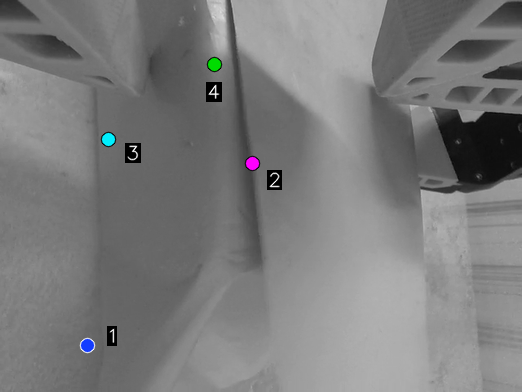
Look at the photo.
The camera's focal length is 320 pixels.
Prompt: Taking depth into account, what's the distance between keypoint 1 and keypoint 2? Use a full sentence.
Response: Between keypoint 1 and keypoint 2, the distance is 9.1 cm.

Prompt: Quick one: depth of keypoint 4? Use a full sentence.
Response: As far as I can tell, keypoint 4 is 8.6 cm from the camera.

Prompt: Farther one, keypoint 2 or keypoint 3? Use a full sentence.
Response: Of keypoint 2 and keypoint 3, the one with the larger depth is keypoint 3.

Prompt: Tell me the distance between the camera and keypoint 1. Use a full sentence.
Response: As far as I can tell, keypoint 1 is 11.5 cm from the camera.

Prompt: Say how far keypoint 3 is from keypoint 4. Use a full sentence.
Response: The real-world distance between keypoint 3 and keypoint 4 is approximately 5.4 cm.

